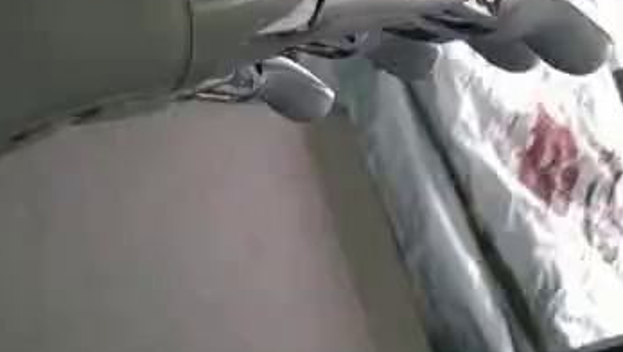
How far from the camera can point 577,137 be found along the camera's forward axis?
1.424 ft

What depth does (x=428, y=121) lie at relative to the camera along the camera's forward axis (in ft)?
1.261

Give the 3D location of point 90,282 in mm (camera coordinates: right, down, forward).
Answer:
(-62, 31, 227)

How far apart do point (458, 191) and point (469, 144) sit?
2.4 cm

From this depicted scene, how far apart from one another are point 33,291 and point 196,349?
2.23 inches

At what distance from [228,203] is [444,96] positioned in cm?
14.2

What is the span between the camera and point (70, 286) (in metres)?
0.222

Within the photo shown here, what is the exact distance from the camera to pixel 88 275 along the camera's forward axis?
229mm

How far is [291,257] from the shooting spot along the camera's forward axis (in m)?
0.305

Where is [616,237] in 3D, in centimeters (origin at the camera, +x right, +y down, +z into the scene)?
(17.7, 3.5, 42.4)

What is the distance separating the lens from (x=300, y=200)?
326 millimetres

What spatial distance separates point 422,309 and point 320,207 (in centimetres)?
7.5

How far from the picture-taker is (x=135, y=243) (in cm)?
24.7

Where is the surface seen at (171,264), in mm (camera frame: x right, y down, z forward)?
(-44, 29, 255)

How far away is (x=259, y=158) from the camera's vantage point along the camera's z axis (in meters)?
0.314

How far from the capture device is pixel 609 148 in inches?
17.93

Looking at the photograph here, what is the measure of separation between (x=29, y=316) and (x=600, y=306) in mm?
274
